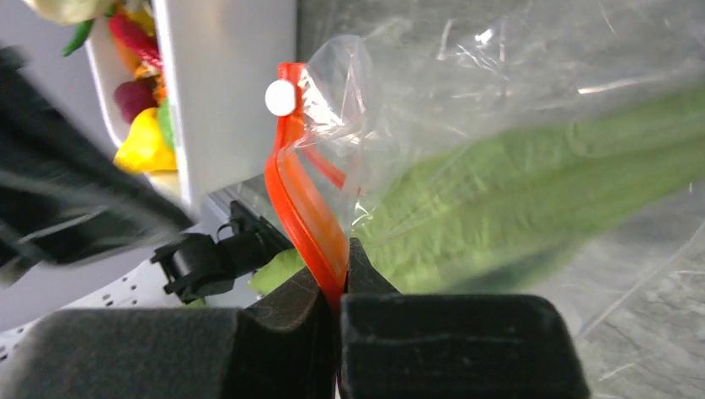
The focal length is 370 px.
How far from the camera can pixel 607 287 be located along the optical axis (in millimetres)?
229

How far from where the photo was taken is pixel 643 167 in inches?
7.82

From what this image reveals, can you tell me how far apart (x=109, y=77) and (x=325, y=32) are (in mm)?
343

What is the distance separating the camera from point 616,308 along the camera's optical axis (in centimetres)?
22.8

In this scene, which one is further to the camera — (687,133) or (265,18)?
(265,18)

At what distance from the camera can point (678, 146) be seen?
0.608ft

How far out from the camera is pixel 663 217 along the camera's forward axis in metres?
0.198

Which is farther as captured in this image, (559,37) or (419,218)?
(419,218)

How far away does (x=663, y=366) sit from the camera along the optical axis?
21.8cm

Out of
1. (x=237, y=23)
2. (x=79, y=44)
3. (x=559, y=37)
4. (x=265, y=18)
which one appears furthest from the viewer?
(x=79, y=44)

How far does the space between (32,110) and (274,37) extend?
0.230 metres

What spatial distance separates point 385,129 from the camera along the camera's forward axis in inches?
13.09

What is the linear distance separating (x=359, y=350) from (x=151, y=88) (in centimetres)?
53.7

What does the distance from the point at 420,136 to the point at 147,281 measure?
0.383 metres

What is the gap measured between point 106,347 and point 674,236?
0.258 metres

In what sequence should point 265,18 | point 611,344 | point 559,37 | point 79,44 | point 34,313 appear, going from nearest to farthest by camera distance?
1. point 559,37
2. point 611,344
3. point 265,18
4. point 79,44
5. point 34,313

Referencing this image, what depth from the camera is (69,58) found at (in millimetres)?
547

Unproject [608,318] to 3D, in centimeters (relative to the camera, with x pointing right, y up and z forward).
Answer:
(16.7, -7.8, 23.3)

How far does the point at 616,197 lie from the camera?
212 millimetres

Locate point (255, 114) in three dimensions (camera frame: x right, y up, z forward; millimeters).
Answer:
(-98, 86, 370)

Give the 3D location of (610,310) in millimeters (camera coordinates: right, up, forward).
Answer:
(166, -71, 231)

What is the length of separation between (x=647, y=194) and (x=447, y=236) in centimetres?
14.0

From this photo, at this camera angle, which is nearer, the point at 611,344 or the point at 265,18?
the point at 611,344
